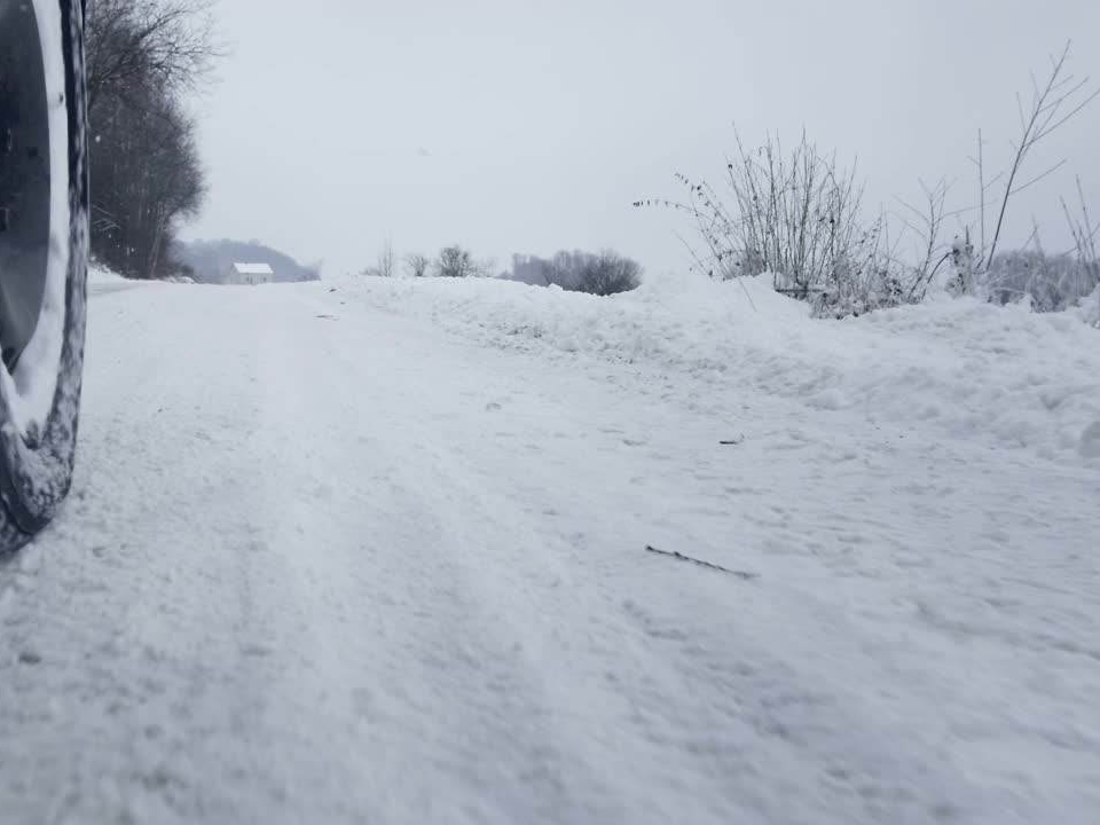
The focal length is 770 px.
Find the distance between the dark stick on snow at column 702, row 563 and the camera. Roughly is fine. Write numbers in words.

Eighty centimetres.

